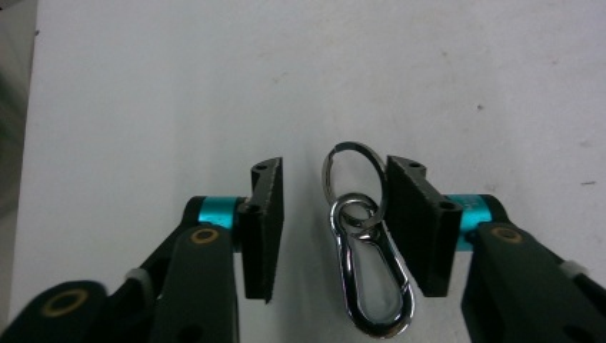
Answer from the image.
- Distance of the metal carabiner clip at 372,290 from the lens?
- 10.7 centimetres
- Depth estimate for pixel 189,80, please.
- 14.0 centimetres
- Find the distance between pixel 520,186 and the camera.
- 11.0 centimetres
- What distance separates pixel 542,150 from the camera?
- 11.3 centimetres
